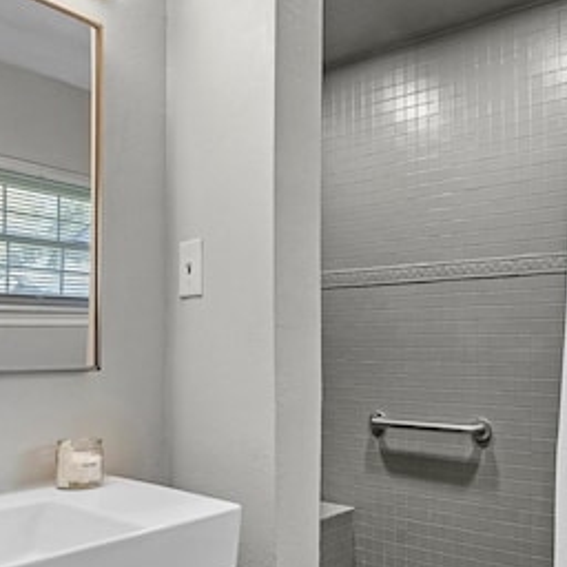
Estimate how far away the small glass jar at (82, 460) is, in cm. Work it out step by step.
Edges: (79, 437), (79, 489)
True size ≈ 9.8 cm
Size in the image = 489 - 437 = 52 px
Focal length ≈ 700 px
Distance = focal length * true size / size in the image = 700 * 9.8 / 52 = 131.9 cm
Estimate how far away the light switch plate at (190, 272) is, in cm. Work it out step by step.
Edges: (190, 238), (190, 299)
True size ≈ 12.8 cm
Size in the image = 299 - 238 = 61 px
Distance = focal length * true size / size in the image = 700 * 12.8 / 61 = 146.9 cm
